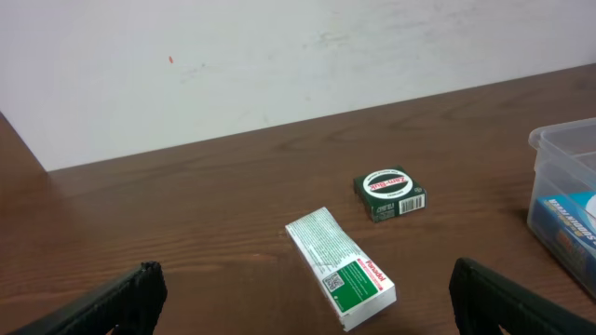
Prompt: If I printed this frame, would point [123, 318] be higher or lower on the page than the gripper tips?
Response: Lower.

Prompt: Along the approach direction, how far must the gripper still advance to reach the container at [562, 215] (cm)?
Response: 14 centimeters.

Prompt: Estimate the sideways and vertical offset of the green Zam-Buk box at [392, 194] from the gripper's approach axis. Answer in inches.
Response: 4 inches to the right / 4 inches down.

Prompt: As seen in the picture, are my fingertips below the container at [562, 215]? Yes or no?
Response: Yes.

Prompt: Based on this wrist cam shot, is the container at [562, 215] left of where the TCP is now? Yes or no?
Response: No.

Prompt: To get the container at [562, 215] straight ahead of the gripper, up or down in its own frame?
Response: Down.

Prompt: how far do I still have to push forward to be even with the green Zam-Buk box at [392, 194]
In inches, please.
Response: 9 inches.

